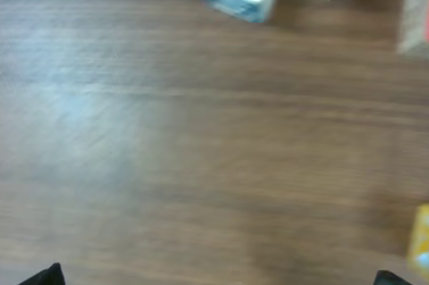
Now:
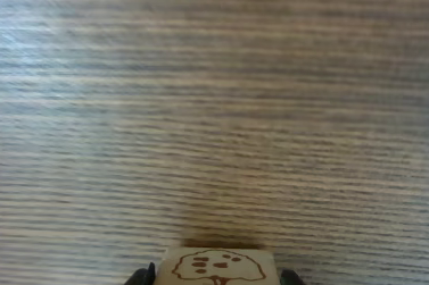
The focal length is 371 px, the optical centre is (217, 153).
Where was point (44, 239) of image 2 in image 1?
[341, 205]
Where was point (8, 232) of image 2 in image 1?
[316, 199]
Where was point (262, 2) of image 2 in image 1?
out of view
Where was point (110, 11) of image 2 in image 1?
[407, 68]
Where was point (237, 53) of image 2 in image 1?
out of view
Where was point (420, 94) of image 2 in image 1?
out of view
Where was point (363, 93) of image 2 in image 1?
out of view
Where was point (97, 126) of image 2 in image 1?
[389, 135]
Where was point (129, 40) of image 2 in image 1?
[417, 85]
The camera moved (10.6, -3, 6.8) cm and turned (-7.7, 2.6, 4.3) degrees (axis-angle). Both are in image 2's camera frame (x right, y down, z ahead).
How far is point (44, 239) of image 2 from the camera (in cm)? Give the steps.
Same point in image 1: (341, 205)
Lens distortion: small
Corrected for the turn = (341, 205) rotated by (7.7, -2.6, -4.3) degrees = (323, 146)
Parallax in x = 323 - 44 = 279 px
Pixels from centre = 323 - 217 = 106 px
Depth = (focal length * move right - pixels from centre * move ahead) / parallax = (371 * 10.6 - 106 * 6.8) / 279 = (3932.6 - 720.8) / 279 = 3211.8 / 279 = 11.5 cm
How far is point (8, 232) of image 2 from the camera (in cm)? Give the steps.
Same point in image 1: (316, 199)
Lens distortion: small
Corrected for the turn = (316, 199) rotated by (7.7, -2.6, -4.3) degrees = (299, 142)
Parallax in x = 299 - 8 = 291 px
Pixels from centre = 299 - 217 = 82 px
Depth = (focal length * move right - pixels from centre * move ahead) / parallax = (371 * 10.6 - 82 * 6.8) / 291 = (3932.6 - 557.6) / 291 = 3375 / 291 = 11.6 cm
